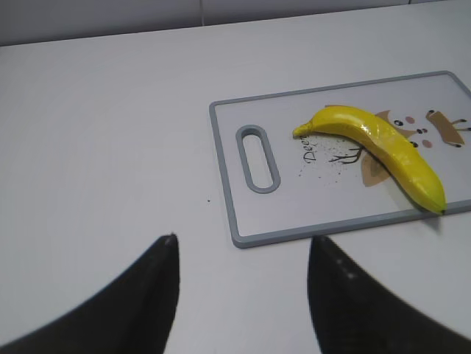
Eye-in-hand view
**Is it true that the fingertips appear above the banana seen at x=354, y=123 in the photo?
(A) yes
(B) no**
(B)

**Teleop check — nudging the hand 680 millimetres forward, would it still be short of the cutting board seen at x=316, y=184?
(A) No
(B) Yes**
(A)

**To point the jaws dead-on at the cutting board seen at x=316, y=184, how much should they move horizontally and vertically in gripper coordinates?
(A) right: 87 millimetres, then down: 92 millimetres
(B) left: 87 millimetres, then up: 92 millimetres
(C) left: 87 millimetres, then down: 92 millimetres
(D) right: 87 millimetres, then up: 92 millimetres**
(A)

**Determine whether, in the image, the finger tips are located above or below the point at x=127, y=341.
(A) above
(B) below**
(A)

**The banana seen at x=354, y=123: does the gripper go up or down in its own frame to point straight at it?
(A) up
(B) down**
(B)

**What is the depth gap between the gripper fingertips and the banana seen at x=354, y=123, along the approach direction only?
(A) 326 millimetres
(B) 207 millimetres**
(A)

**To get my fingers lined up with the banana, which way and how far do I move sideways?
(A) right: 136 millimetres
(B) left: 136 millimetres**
(A)

